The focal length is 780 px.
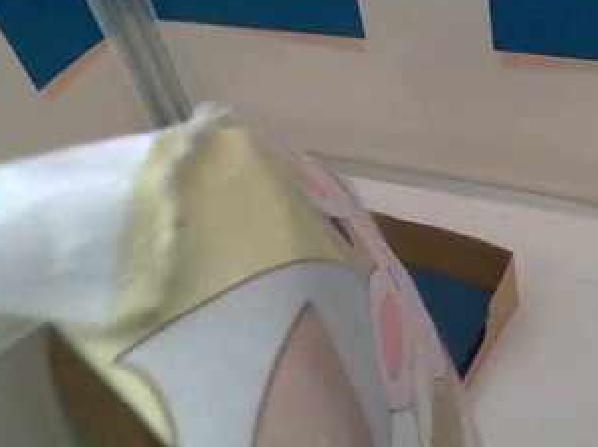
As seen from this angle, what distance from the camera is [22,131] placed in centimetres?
79.9

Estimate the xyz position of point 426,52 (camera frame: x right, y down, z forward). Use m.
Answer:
(0.114, -0.150, 0.702)

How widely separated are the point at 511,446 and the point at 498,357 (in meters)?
0.080

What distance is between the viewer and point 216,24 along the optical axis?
2.705ft

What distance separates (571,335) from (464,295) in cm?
9.3

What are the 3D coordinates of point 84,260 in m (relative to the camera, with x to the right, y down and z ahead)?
(-0.016, 0.003, 0.061)

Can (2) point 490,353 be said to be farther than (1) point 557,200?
No

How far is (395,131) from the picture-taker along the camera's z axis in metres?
0.784

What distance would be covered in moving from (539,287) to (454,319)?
0.257ft

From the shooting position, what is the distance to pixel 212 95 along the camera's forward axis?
0.902 meters

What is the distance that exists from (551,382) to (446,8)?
32.1 centimetres

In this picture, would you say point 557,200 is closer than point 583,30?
No

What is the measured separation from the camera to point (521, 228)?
0.673m

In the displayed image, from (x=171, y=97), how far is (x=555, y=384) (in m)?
0.558

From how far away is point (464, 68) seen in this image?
0.690 meters

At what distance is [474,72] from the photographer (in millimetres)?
685

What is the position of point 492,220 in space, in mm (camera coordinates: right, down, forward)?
(174, -3, 693)

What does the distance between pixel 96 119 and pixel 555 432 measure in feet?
1.902

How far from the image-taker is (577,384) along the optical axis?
53.4 centimetres

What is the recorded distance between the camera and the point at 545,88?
65.4 centimetres
